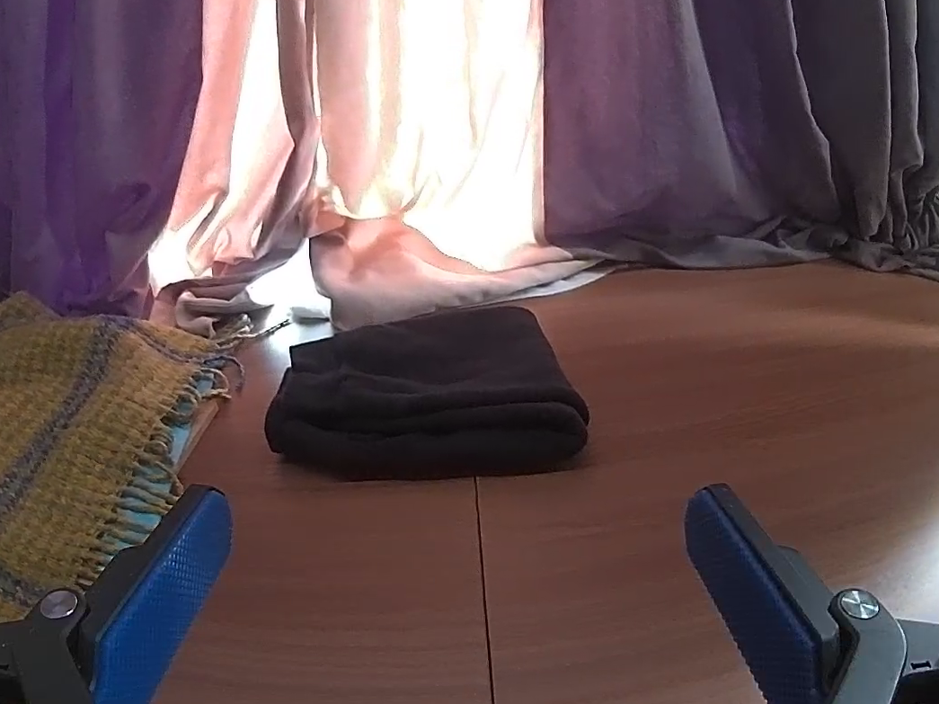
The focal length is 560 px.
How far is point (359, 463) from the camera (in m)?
0.461
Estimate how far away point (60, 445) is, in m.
0.463
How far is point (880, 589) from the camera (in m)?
0.299
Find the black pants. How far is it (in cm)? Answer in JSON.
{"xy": [429, 409], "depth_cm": 45.9}
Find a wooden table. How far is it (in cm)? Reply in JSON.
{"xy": [644, 575], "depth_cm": 36.0}
